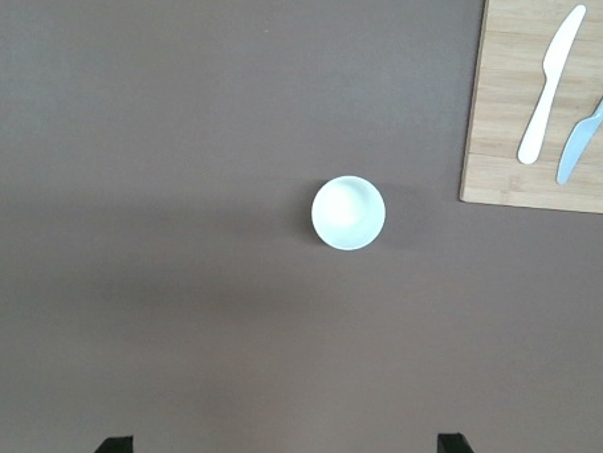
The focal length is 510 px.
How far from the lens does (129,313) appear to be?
0.643m

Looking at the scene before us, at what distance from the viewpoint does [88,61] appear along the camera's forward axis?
0.600 m

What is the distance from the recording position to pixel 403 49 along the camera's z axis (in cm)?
58.1

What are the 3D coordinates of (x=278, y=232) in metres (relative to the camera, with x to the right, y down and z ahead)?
(-0.027, 0.008, 0.619)

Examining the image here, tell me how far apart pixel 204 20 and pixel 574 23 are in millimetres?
406

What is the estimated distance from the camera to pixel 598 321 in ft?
2.019

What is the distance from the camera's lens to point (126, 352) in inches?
25.63

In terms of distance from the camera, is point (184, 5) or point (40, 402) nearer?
point (184, 5)

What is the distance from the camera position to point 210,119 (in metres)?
0.603

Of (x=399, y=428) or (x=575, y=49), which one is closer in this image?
(x=575, y=49)

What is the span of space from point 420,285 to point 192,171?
306mm

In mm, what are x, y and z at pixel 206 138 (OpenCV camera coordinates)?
(-110, -102, 607)

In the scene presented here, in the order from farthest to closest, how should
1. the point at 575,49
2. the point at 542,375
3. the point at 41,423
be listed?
the point at 41,423, the point at 542,375, the point at 575,49

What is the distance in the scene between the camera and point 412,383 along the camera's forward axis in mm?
639

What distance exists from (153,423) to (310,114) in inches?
17.44

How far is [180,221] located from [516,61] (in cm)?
42.4

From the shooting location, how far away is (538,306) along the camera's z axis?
0.616 metres

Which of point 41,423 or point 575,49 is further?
point 41,423

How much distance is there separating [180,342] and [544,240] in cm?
46.4

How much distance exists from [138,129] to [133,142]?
17 millimetres

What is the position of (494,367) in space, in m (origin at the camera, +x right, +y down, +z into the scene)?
(0.245, 0.179, 0.631)

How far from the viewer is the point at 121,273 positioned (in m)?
0.636

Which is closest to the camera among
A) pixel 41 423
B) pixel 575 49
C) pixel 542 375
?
pixel 575 49
